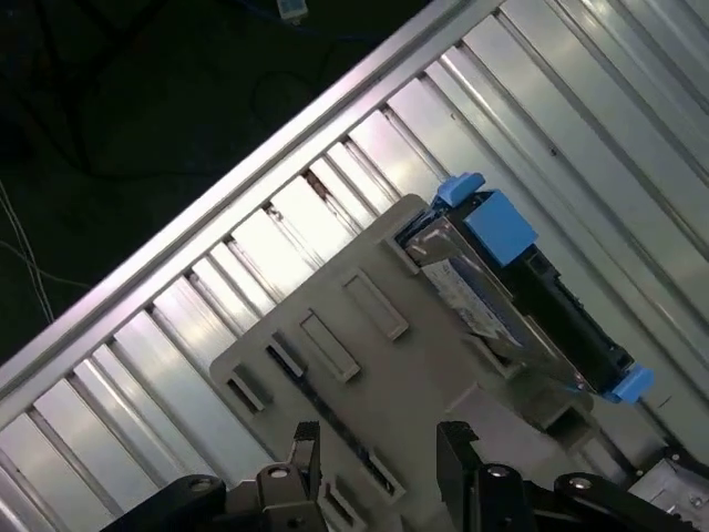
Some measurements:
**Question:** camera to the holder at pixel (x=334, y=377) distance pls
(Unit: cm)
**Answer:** 32.9 cm.

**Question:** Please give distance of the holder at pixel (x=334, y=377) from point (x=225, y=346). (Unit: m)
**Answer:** Around 0.087 m, point to point.

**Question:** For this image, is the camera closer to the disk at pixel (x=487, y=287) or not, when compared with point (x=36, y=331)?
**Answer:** Yes

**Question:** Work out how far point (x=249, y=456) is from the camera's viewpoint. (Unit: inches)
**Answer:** Roughly 13.2 in from the viewpoint.

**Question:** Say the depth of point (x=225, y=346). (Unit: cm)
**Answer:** Approximately 33.7 cm.

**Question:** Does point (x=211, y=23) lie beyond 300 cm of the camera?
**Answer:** No

